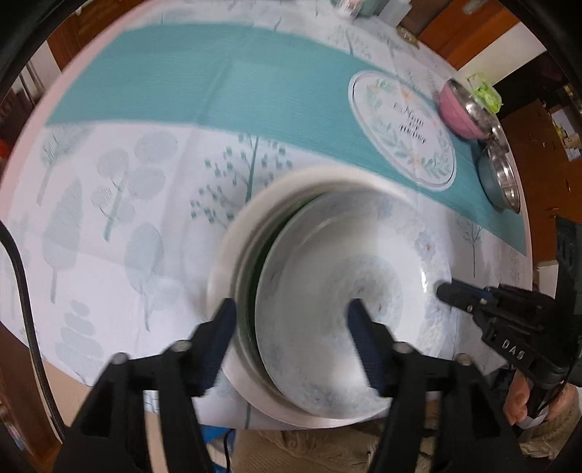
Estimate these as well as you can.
Please tell me the depth of the spot at (456, 110) as seen from the camera. In cm, please.
22.6
Please tell me the depth of the spot at (358, 234) as seen from the camera. In cm, please.
16.8
Please tell me the depth of the spot at (443, 316) as seen from the camera. In cm, please.
16.7
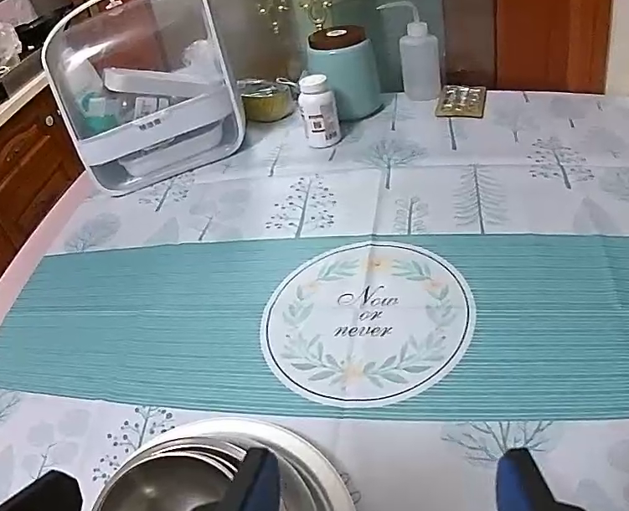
Please tell me the depth of the spot at (274, 423) as seen from the camera. In cm, please.
41.0
Please tell me the depth of the spot at (445, 498) as seen from the camera. In cm, please.
32.9
Please tell me the depth of the spot at (598, 350) as seen from the camera. In cm, please.
39.2
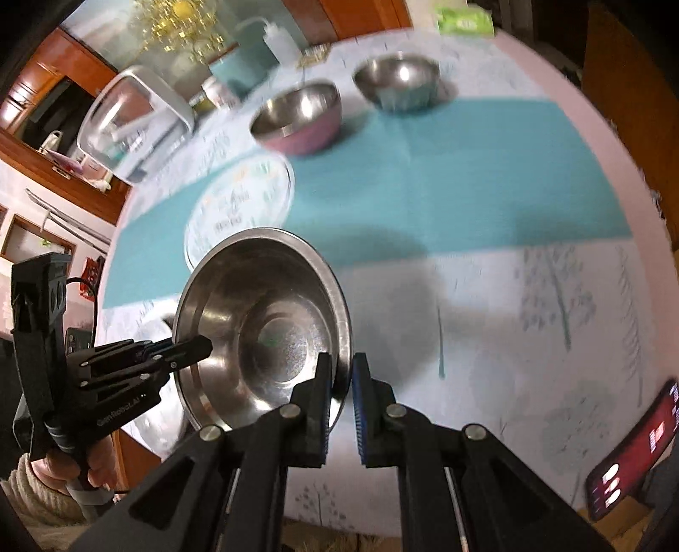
Please tell me the depth of the spot at (549, 271) as seen from the camera. In cm, please.
17.0
Please tell me the depth of the spot at (403, 221) as seen from the camera. In cm, please.
23.1
Please tell me the depth of the spot at (139, 160) as seen from the camera. In cm, please.
44.6
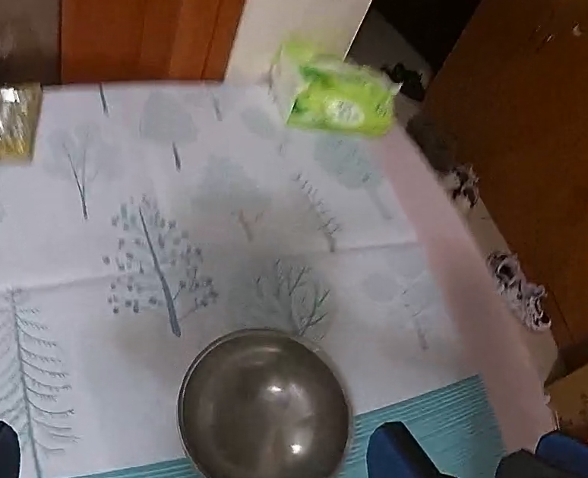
Please tell me the depth of the spot at (61, 130) as seen from the camera. In cm, please.
39.2
Please tell me the depth of the spot at (87, 260) as seen from the camera. In cm, please.
32.3
Please tell me the depth of the spot at (368, 20) as seen from the camera. In cm, please.
272.3
